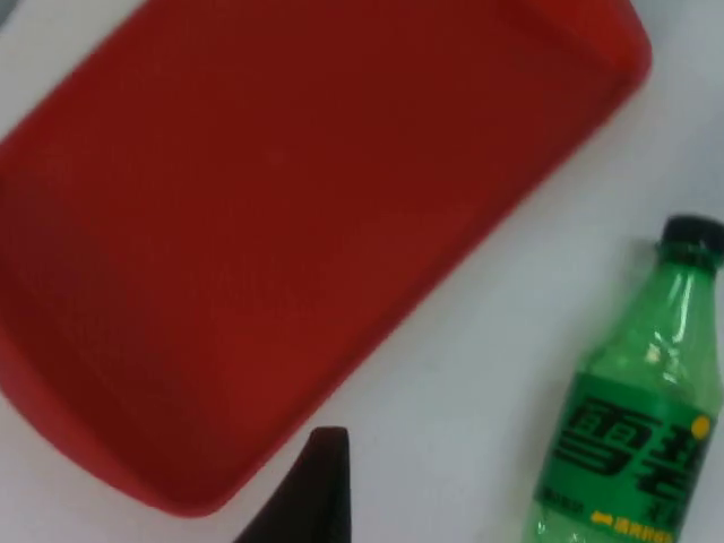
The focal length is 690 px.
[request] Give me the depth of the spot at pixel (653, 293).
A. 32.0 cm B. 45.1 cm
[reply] A.
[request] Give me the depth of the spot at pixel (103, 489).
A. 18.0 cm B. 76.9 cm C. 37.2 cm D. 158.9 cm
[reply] C.
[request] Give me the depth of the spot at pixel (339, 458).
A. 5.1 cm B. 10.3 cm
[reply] B.
